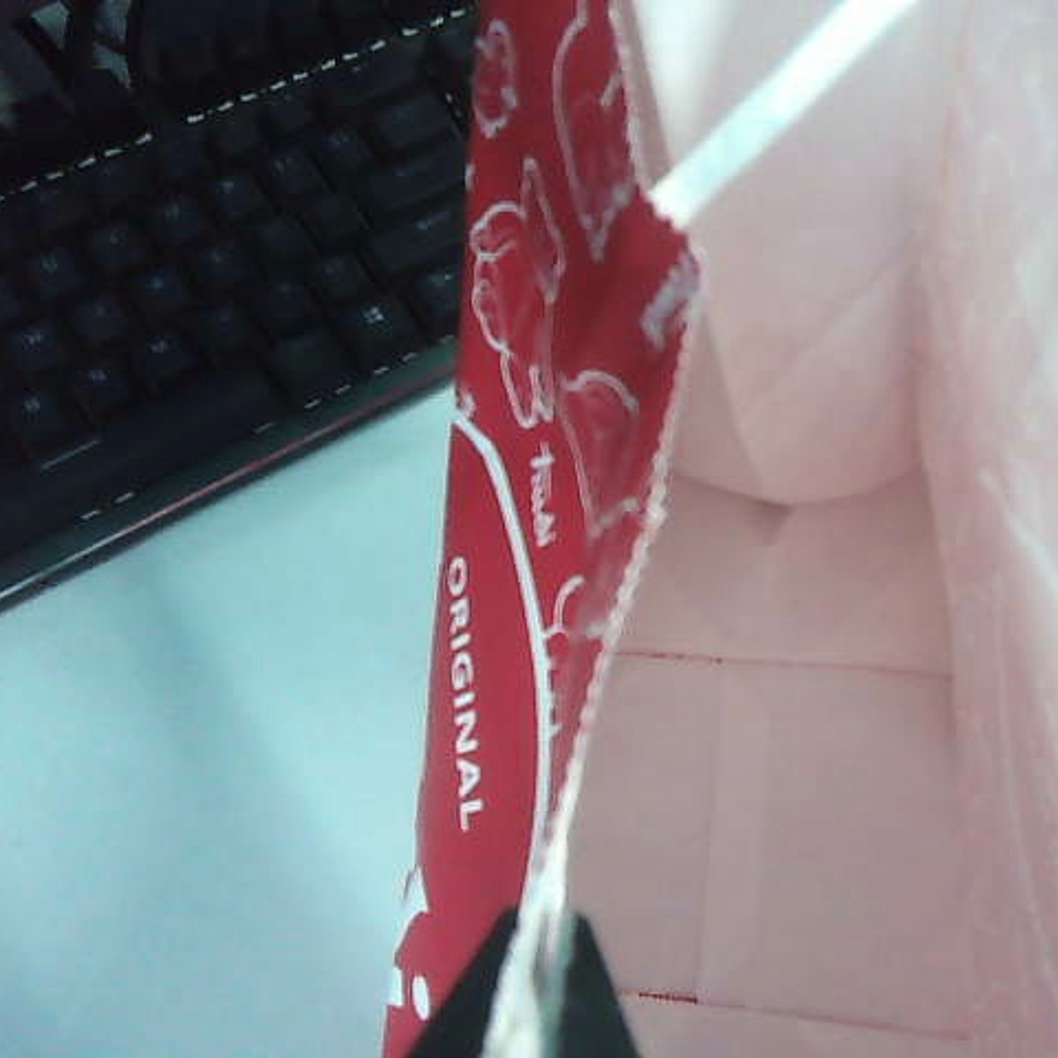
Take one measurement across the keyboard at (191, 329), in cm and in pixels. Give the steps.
True size ≈ 14.4 cm
Edges: (88, 82), (253, 477)
Apparent size = sqrt((253 - 88)^2 + (477 - 82)^2) = 428 px
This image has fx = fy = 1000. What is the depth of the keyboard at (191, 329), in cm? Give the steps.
Depth = focal length * true size / apparent size = 1000 * 14.4 / 428 = 33.6 cm
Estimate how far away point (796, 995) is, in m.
0.256
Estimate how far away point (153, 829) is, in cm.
29.5
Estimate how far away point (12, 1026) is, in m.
0.273
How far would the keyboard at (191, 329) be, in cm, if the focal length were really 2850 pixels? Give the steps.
Depth = focal length * true size / apparent size = 2850 * 14.4 / 428 = 95.9 cm
